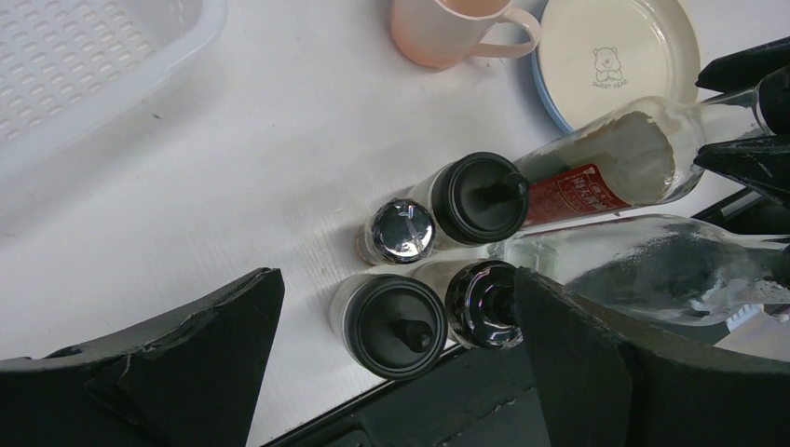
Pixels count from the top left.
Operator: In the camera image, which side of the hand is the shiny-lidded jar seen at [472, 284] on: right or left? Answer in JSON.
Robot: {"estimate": "right"}
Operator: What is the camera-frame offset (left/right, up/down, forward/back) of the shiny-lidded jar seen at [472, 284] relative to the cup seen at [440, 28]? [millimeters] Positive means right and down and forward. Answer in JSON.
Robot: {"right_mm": 14, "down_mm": 193, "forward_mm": -64}
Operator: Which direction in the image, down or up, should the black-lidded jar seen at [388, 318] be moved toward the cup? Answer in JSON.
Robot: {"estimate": "up"}
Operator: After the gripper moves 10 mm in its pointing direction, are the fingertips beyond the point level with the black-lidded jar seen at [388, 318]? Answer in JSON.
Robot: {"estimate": false}
